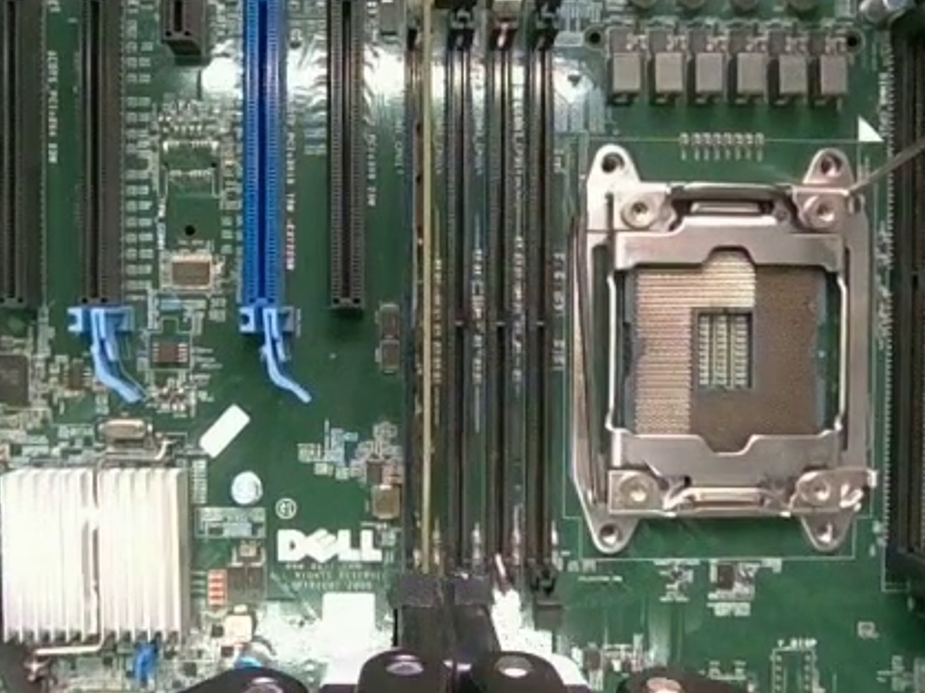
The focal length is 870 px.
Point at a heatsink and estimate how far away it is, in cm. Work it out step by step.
Pixel: (96, 548)
Edges: (1, 557), (188, 557)
Size in pixels = 188 - 1 = 187 px
Actual size ≈ 4.5 cm
Depth = focal length · actual size / size in pixels = 870 · 4.5 / 187 = 20.9 cm
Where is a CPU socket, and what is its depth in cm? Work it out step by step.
Pixel: (723, 294)
Edges: (721, 184), (721, 517)
Size in pixels = 517 - 184 = 333 px
Actual size ≈ 8.4 cm
Depth = focal length · actual size / size in pixels = 870 · 8.4 / 333 = 21.9 cm
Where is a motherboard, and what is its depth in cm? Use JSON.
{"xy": [442, 232], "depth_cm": 22.0}
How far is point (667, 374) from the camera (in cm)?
22.0
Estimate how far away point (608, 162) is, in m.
0.223
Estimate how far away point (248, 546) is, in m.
0.223
